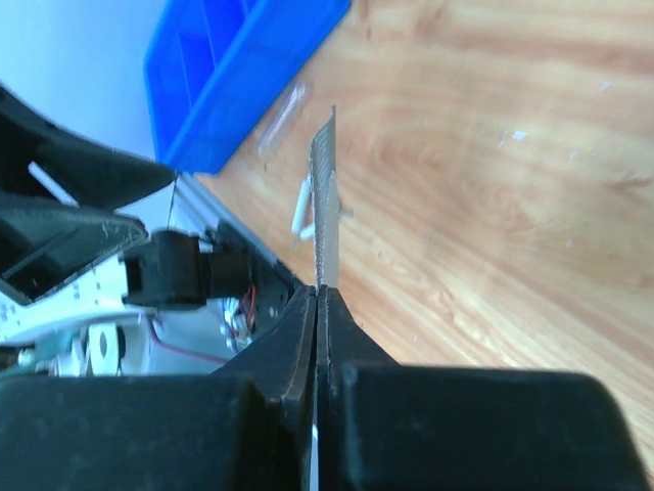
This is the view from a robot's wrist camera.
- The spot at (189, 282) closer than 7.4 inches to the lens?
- no
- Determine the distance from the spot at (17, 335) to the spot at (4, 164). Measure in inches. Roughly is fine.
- A string stretched from the spot at (17, 335) to the spot at (4, 164) would measure 13 inches.
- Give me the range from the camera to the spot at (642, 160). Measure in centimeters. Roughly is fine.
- From the viewpoint of this photo, the spot at (642, 160) is 24 centimeters away.
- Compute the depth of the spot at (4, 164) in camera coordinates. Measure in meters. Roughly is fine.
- The estimated depth of the spot at (4, 164) from the camera is 0.26 meters.
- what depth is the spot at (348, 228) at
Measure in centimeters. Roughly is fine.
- From the viewpoint of this photo, the spot at (348, 228) is 43 centimeters away.
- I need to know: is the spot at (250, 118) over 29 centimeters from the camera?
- yes
